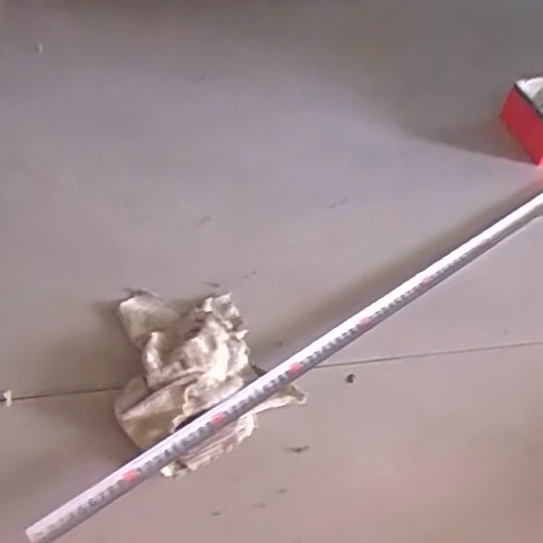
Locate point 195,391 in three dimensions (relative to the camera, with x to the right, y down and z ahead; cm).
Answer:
(-7.1, 11.3, 60.8)

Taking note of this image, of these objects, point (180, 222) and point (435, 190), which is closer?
point (180, 222)

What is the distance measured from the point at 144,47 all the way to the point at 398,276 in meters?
0.63

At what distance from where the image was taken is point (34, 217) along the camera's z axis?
78.9cm

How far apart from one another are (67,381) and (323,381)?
0.844ft

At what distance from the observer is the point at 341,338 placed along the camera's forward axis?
27.38 inches

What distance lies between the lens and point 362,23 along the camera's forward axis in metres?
1.12

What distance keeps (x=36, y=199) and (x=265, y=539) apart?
494 mm

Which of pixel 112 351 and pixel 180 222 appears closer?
pixel 112 351

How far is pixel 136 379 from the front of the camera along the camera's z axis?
628mm

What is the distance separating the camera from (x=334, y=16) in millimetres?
1125

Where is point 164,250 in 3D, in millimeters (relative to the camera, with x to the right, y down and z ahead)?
(-123, -20, 767)

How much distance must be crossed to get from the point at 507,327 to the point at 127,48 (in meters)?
0.77

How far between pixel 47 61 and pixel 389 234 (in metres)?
0.65

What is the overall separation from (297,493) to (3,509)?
0.846ft

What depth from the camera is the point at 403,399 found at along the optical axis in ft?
2.18

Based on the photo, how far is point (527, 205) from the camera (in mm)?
864

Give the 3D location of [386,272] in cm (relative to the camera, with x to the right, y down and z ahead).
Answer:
(12.6, 0.6, 76.4)

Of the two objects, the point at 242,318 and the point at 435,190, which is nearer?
the point at 242,318

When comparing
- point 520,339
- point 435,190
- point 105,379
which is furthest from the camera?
point 435,190

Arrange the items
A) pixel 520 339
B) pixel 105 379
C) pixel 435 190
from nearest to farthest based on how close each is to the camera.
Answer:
pixel 105 379 → pixel 520 339 → pixel 435 190

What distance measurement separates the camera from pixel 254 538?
1.816 ft

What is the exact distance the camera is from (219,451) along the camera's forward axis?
607 millimetres
